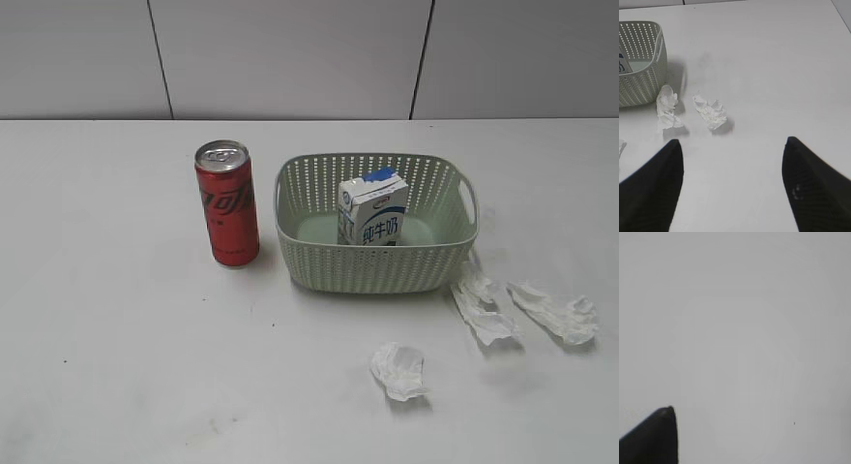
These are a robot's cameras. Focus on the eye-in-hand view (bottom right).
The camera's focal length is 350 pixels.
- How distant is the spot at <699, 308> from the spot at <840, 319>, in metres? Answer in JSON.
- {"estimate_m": 0.147}
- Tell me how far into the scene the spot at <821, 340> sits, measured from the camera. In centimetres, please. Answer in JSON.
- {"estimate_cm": 34.4}
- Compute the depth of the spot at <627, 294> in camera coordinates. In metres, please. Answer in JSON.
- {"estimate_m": 0.390}
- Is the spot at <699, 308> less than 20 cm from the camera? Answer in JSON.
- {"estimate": false}
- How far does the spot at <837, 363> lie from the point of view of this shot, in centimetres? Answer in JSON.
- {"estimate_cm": 33.3}
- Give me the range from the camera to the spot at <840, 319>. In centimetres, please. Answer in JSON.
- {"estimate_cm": 35.1}
